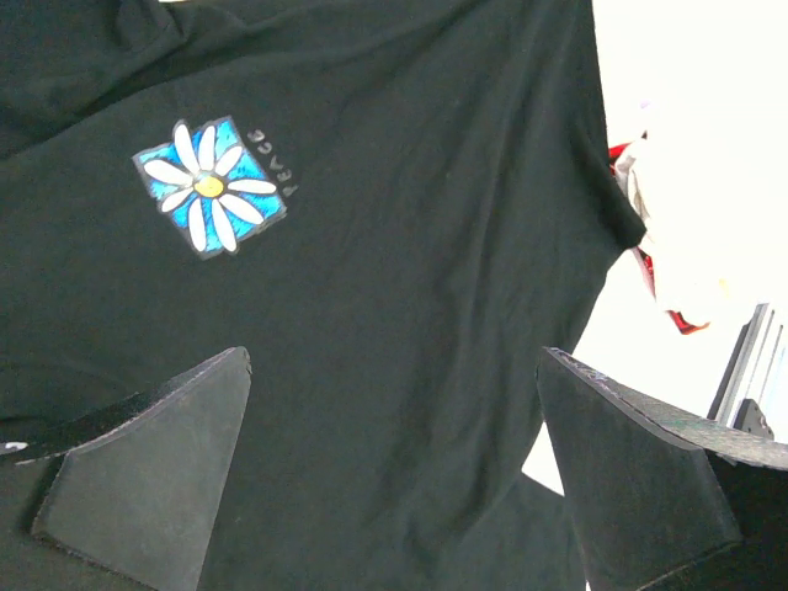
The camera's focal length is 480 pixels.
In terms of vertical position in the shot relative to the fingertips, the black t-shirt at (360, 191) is further up.
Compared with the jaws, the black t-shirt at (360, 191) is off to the left.
